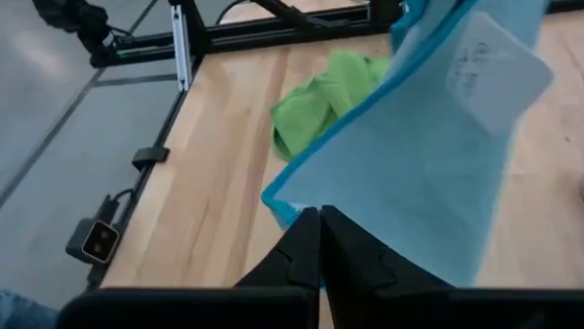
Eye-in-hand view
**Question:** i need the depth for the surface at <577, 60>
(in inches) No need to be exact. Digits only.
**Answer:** 18

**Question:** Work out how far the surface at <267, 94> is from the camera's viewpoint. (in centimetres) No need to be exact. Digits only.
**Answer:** 55

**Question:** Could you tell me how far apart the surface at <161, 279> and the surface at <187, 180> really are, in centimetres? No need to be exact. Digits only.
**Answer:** 14

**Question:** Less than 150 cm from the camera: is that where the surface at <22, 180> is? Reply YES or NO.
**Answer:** NO

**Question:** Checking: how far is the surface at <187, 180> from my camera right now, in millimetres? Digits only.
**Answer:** 473

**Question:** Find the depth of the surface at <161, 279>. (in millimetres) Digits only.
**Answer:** 387

